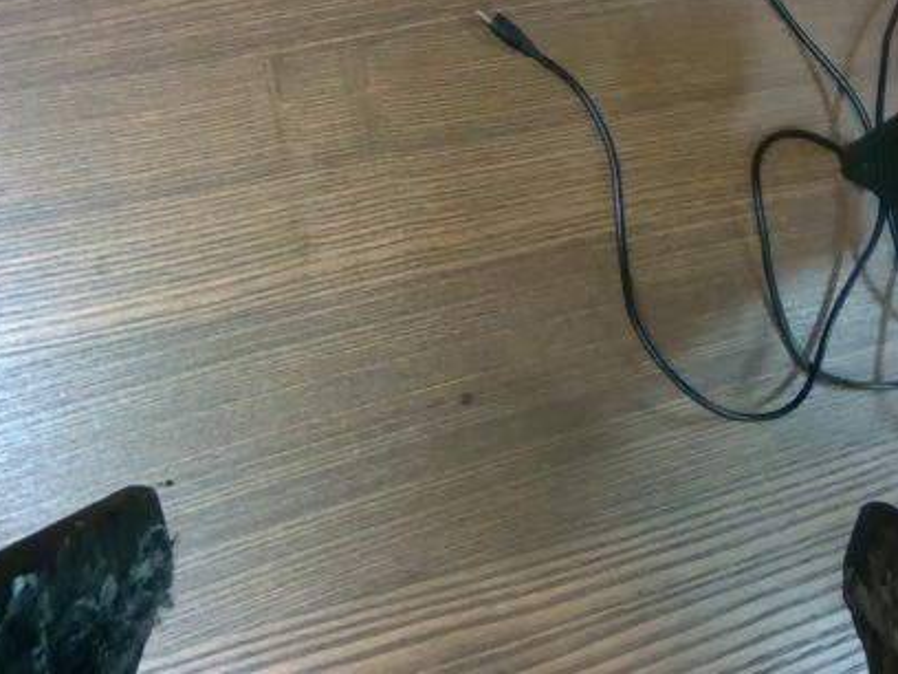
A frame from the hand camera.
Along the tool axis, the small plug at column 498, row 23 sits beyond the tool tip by 27 centimetres.
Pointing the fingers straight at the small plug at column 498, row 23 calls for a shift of 1 centimetre left and 3 centimetres up.
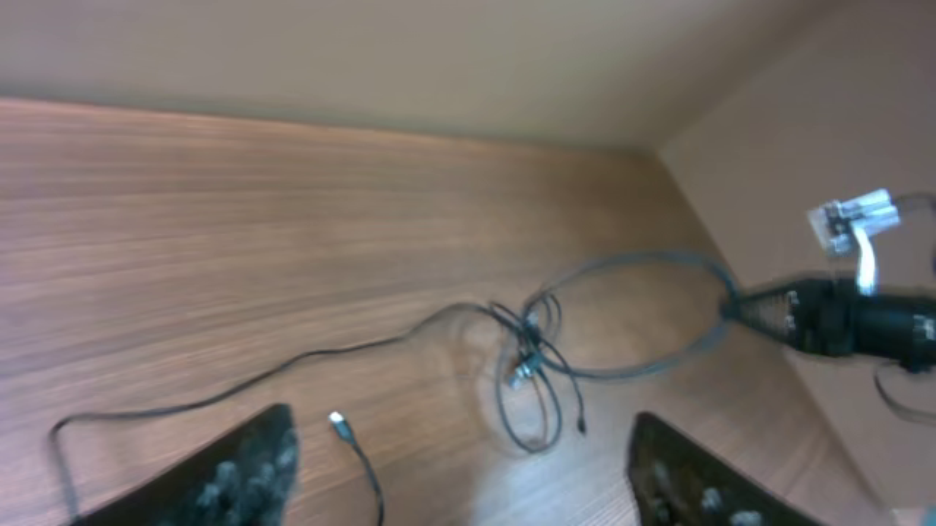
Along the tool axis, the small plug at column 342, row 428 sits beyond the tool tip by 23 centimetres.
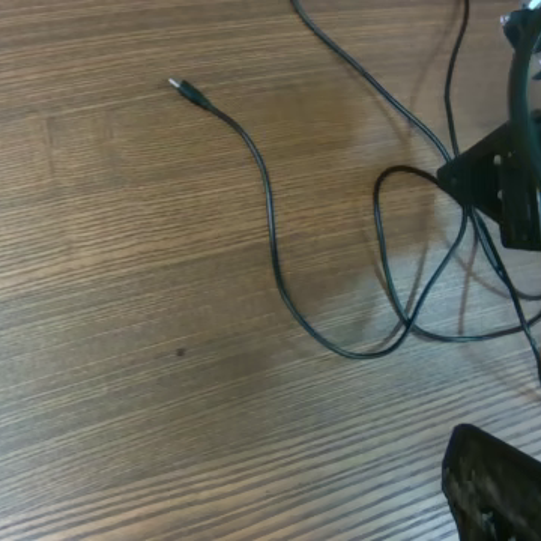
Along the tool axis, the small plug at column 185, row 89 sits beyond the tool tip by 26 centimetres.
